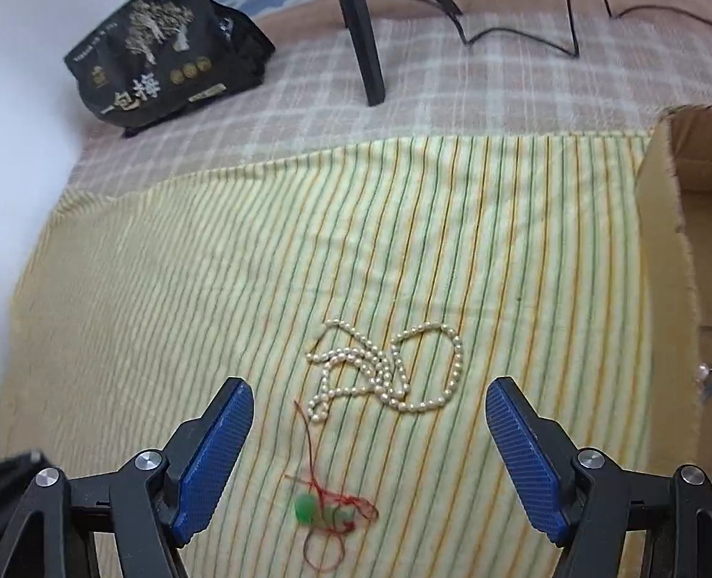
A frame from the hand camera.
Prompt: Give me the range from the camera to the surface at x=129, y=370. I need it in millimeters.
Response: 258 millimeters

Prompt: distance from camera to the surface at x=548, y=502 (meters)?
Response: 0.064 meters

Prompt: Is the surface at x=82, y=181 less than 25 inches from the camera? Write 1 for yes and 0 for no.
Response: 1

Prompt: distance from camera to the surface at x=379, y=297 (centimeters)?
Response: 20.4 centimeters

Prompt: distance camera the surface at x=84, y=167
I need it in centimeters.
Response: 43.7 centimeters

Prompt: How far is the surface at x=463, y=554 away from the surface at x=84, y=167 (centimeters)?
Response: 61.4 centimeters

